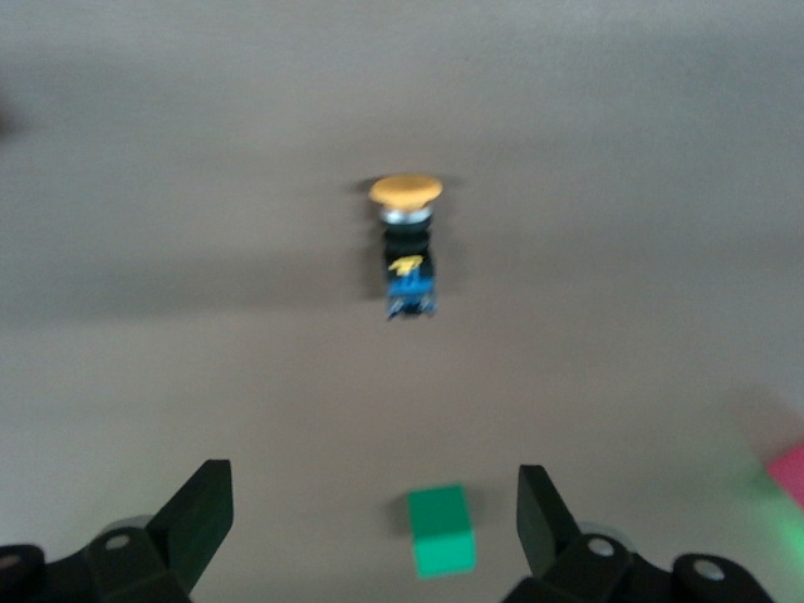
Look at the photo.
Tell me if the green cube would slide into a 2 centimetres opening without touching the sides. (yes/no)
No.
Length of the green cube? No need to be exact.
7 centimetres.
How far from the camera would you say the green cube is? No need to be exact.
40 centimetres.
